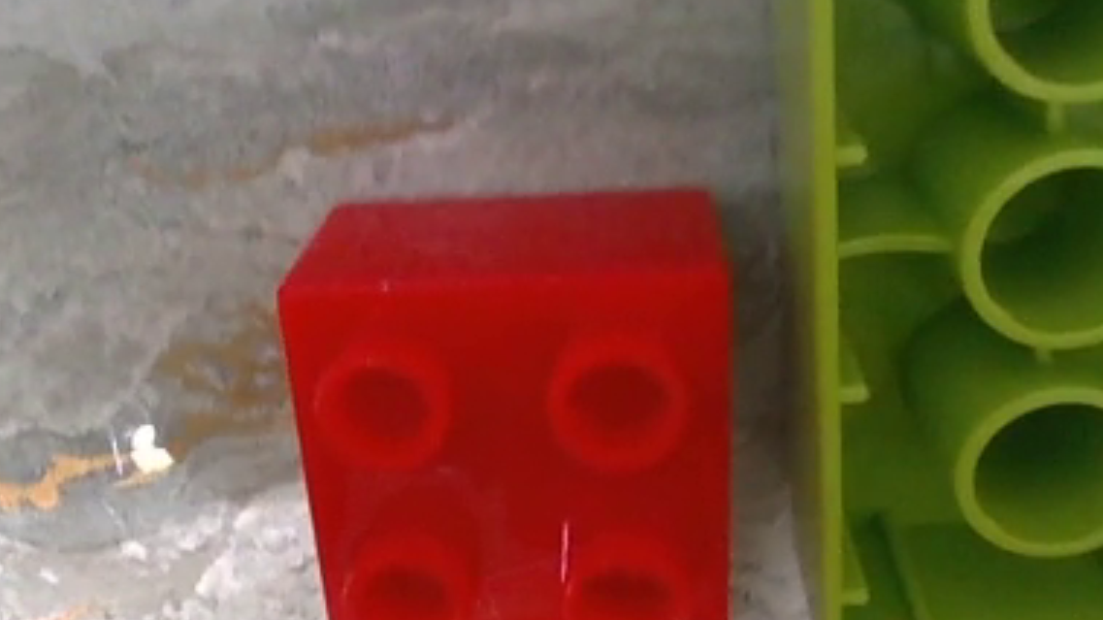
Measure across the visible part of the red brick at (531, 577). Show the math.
Physical span ≈ 3.1 cm
Edges: (323, 584), (730, 572)
Span in the image = √((730 − 323)² + (584 − 572)²) = 407 px
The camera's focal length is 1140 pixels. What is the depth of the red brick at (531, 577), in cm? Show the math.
Depth = focal length × physical span / span in the image = 1140 × 3.1 / 407 = 8.7 cm
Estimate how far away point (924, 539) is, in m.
0.089
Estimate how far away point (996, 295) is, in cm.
7.8
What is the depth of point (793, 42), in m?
0.076
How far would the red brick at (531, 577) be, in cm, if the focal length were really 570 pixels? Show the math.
Depth = focal length × physical span / span in the image = 570 × 3.1 / 407 = 4.3 cm
